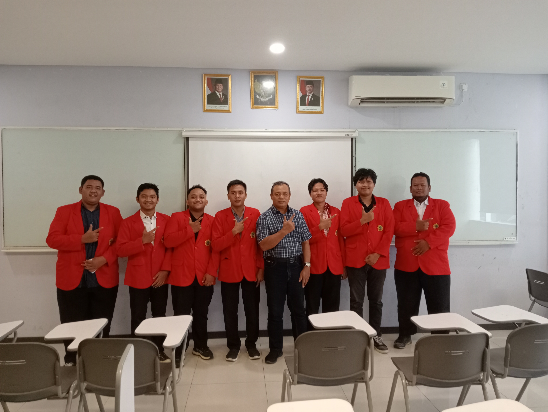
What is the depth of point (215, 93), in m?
4.639
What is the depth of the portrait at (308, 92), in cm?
474.0
